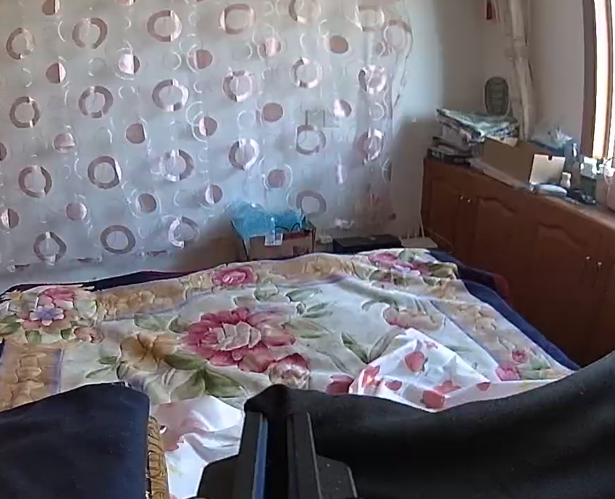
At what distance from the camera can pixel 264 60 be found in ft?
5.818

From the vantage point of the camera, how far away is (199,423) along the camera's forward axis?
62.3 cm

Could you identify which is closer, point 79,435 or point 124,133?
point 79,435

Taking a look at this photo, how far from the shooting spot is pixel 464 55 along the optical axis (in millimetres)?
2082

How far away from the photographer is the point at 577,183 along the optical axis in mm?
1588

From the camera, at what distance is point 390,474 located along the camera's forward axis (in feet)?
0.514

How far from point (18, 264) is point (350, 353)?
5.273ft

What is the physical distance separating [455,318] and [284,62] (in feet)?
4.365

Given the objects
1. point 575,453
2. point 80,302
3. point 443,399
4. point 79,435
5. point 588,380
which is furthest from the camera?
point 80,302

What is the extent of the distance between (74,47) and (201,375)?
1504mm

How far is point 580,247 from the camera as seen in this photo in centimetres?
135.8

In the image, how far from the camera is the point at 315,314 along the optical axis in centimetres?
107.2

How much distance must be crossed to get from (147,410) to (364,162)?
191.9cm

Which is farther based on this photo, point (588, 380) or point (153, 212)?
point (153, 212)

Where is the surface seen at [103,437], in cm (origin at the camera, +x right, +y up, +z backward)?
(-12.0, -10.7, -21.6)

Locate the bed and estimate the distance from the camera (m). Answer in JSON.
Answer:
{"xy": [259, 328], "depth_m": 1.012}

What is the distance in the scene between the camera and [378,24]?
1.860 m

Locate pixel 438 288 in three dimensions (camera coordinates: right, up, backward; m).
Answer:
(0.380, -0.104, -1.218)
